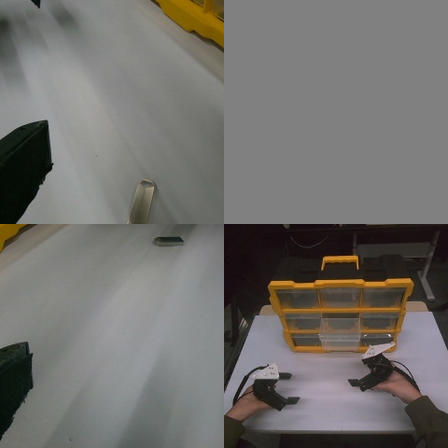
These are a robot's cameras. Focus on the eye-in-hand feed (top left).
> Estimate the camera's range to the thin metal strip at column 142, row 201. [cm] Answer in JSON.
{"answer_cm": 13.9}
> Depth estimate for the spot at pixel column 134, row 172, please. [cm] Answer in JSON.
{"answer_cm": 15.3}
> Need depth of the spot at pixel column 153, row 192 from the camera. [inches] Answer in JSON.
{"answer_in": 5.6}
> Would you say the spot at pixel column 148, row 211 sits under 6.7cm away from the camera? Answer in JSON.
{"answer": false}
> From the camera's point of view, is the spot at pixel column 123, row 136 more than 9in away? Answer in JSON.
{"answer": false}
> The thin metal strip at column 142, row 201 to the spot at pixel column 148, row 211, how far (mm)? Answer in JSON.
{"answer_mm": 8}
